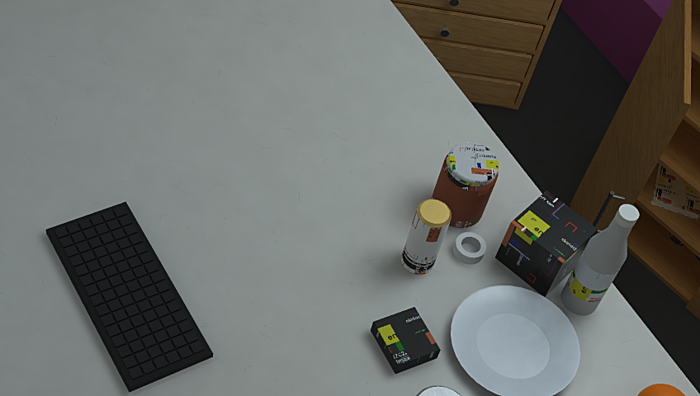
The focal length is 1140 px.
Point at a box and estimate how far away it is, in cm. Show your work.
Pixel: (404, 340)
Edges: (391, 315), (419, 364)
Size in pixels = √((419 − 391)² + (364 − 315)²) = 56 px
Physical size ≈ 8.5 cm
Distance = focal length × physical size ÷ size in pixels = 1140 × 8.5 ÷ 56 = 173.0 cm
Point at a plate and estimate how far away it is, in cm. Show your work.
Pixel: (515, 341)
Edges: (451, 340), (578, 340)
Size in pixels = 578 − 451 = 127 px
Physical size ≈ 19.9 cm
Distance = focal length × physical size ÷ size in pixels = 1140 × 19.9 ÷ 127 = 178.6 cm
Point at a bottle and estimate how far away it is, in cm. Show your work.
Pixel: (599, 264)
Edges: (584, 248), (619, 269)
Size in pixels = √((619 − 584)² + (269 − 248)²) = 41 px
Physical size ≈ 5.9 cm
Distance = focal length × physical size ÷ size in pixels = 1140 × 5.9 ÷ 41 = 164.0 cm
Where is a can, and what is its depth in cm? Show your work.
Pixel: (426, 236)
Edges: (409, 231), (442, 242)
Size in pixels = √((442 − 409)² + (242 − 231)²) = 35 px
Physical size ≈ 5.2 cm
Distance = focal length × physical size ÷ size in pixels = 1140 × 5.2 ÷ 35 = 169.4 cm
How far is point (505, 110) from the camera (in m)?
3.24
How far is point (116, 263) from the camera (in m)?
1.71
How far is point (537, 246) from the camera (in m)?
1.75
